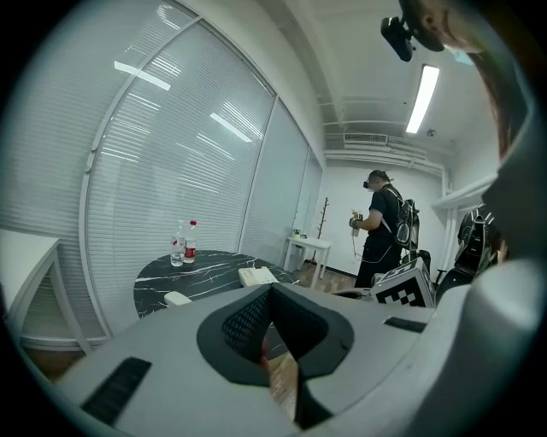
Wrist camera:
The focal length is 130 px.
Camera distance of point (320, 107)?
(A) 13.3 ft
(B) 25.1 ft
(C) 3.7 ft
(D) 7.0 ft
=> (D) 7.0 ft
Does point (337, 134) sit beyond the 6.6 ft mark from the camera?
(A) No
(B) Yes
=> (B) Yes
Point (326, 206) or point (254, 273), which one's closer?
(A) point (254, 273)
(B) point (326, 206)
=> (A) point (254, 273)
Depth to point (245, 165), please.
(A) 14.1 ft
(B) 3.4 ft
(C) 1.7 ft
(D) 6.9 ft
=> (B) 3.4 ft
